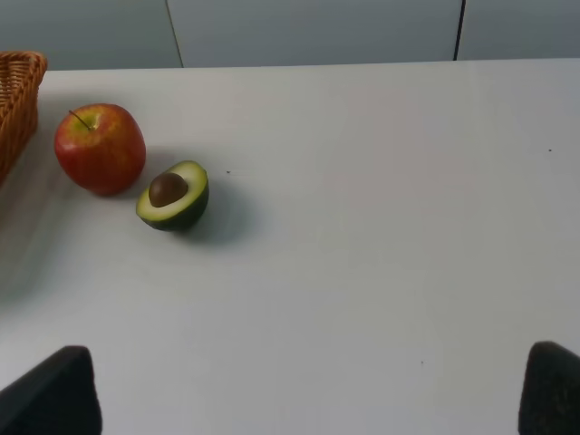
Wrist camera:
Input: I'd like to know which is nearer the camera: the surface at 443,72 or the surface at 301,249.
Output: The surface at 301,249.
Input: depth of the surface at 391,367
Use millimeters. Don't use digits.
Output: Three hundred ninety-seven millimetres.
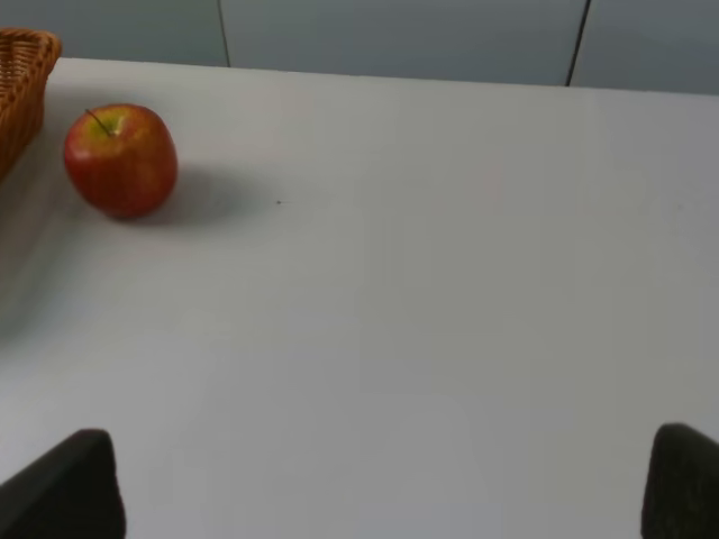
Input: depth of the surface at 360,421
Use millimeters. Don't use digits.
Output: Four hundred thirteen millimetres.
